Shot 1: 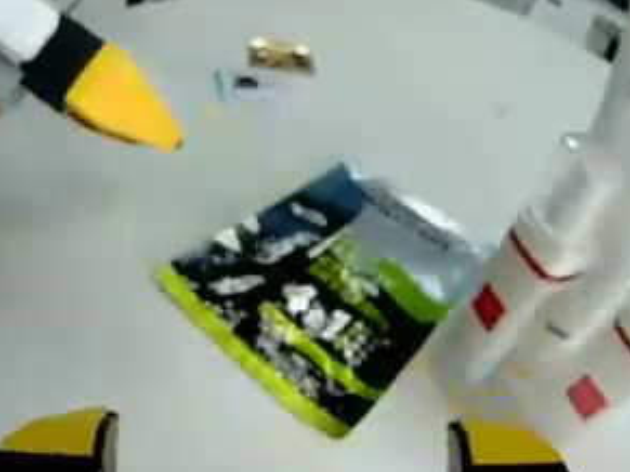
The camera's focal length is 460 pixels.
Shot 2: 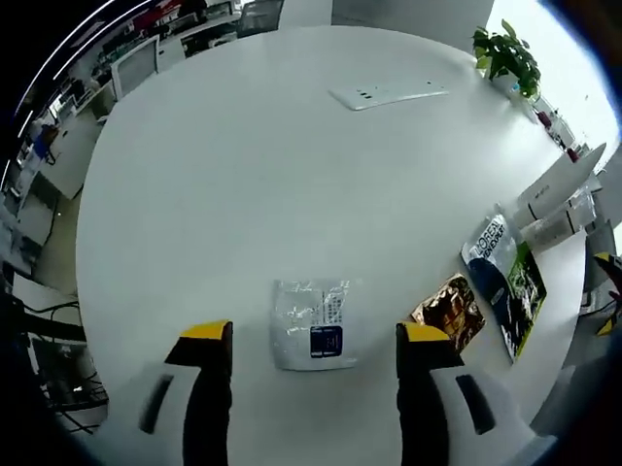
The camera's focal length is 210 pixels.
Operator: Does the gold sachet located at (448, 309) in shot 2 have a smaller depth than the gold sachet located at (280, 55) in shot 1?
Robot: Yes.
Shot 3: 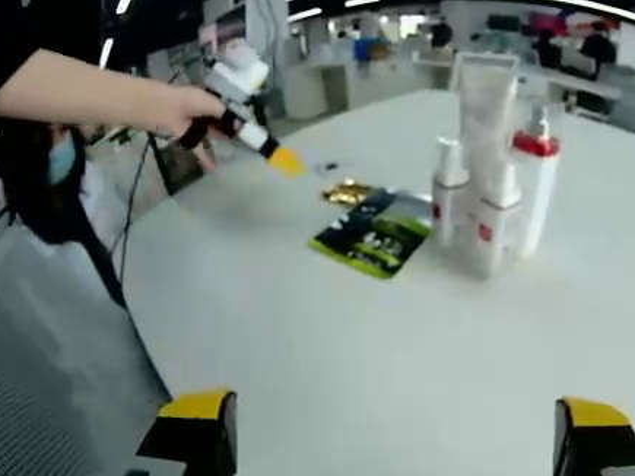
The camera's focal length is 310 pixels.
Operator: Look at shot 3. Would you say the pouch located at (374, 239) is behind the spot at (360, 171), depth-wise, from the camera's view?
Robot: No.
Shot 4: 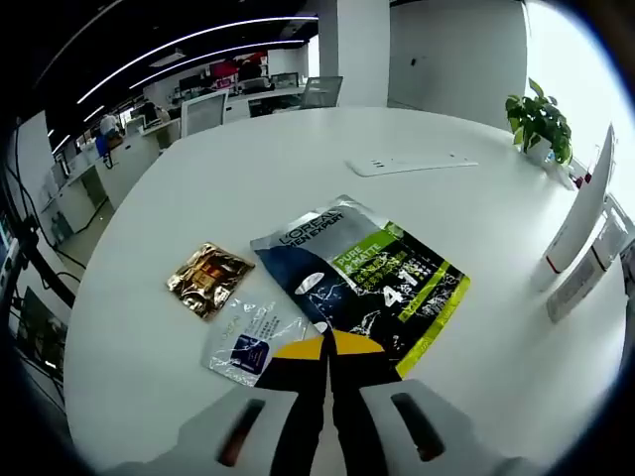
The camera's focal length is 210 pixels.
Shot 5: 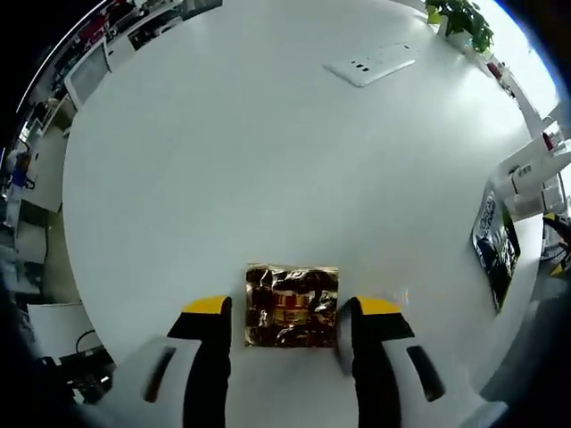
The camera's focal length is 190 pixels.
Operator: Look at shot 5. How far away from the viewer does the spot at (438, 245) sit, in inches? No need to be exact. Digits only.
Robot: 5
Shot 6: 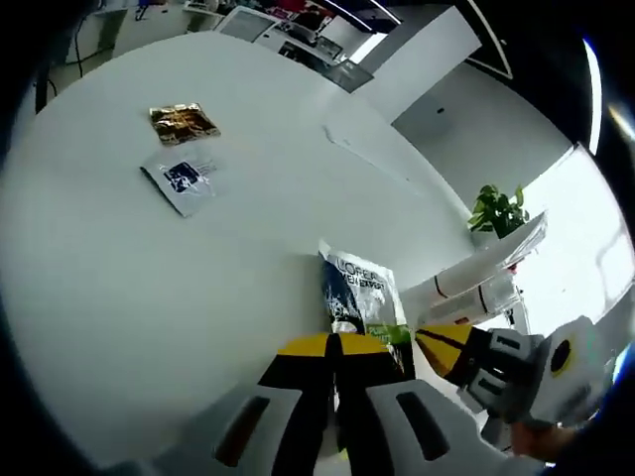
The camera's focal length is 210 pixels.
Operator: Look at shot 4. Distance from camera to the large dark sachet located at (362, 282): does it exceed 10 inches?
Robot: No.
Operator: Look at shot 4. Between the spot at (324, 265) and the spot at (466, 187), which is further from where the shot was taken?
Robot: spot at (466, 187)
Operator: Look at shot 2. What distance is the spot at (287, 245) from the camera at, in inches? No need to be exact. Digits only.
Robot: 6
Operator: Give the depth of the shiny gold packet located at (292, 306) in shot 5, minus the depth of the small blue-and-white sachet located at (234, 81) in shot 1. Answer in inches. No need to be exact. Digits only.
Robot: -10
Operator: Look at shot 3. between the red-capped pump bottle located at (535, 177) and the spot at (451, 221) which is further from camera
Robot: spot at (451, 221)
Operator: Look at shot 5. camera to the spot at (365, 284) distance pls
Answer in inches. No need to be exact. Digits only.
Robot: 5
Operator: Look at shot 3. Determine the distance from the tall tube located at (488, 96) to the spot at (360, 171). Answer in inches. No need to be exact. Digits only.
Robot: 11
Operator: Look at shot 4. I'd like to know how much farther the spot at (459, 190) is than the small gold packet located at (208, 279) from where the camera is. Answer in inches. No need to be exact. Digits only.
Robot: 4
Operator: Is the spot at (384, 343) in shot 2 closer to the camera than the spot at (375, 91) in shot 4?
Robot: Yes.
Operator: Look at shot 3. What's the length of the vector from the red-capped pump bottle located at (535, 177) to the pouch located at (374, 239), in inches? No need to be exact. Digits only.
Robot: 7
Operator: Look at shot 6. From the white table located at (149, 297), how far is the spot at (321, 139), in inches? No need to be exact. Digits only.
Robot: 12
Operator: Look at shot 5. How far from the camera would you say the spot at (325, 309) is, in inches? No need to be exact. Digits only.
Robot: 5
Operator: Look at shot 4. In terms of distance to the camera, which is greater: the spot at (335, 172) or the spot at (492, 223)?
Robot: spot at (335, 172)
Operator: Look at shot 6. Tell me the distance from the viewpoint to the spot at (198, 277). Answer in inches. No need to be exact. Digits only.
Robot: 4
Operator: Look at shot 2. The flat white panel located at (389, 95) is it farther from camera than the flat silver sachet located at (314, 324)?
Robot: Yes.
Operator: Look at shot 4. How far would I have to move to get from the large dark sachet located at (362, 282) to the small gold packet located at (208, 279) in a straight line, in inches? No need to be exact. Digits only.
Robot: 5
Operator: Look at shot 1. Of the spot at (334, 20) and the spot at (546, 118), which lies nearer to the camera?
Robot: spot at (546, 118)
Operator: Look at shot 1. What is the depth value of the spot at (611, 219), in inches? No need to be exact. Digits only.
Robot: 5
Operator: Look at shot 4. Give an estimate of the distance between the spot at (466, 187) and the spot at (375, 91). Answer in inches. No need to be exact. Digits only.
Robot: 108
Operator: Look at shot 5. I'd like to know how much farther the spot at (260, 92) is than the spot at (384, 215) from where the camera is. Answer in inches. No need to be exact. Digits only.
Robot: 1
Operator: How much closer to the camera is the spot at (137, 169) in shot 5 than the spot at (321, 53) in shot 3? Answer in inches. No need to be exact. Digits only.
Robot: 111
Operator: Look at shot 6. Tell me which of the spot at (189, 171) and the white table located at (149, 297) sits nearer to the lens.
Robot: white table located at (149, 297)
